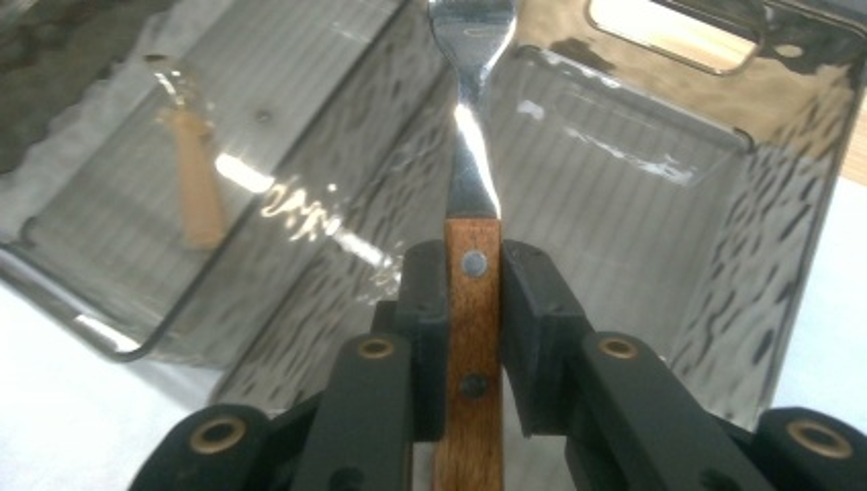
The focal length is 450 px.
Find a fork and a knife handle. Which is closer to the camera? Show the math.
Fork: at (471, 23), depth ≈ 9.5 cm
Knife handle: at (203, 215), depth ≈ 24.2 cm
Comparison: 9.5 < 24.2
Answer: fork
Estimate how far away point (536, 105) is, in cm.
26.1
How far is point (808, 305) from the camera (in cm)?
22.0
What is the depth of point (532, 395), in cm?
7.3
